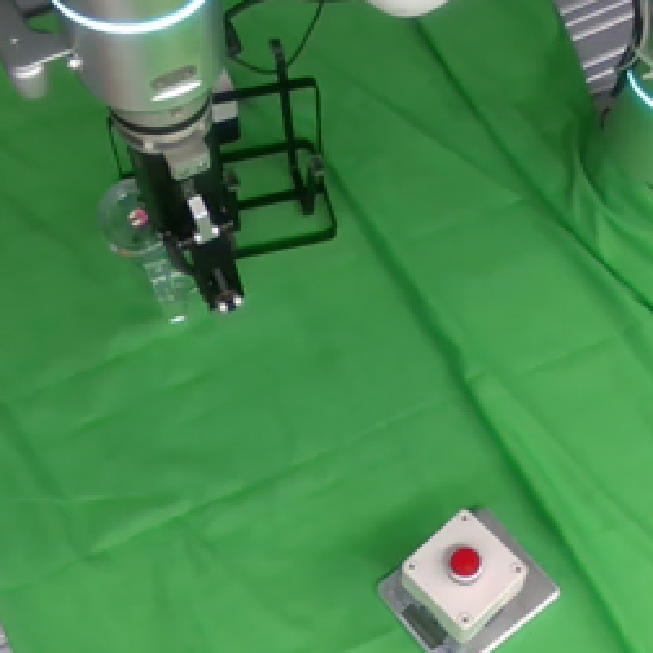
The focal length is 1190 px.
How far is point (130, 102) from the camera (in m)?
0.731
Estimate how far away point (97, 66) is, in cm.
70.9
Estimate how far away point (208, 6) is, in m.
0.714
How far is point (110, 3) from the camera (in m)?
0.659
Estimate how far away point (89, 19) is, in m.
0.685
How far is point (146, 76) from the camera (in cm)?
71.1
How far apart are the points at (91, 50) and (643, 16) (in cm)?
53.9
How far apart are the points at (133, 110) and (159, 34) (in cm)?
6.2
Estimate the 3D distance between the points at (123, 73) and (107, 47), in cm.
1.8
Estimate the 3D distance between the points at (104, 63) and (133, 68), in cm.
1.7
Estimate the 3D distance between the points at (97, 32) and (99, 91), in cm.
4.7
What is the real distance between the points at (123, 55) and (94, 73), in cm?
3.2
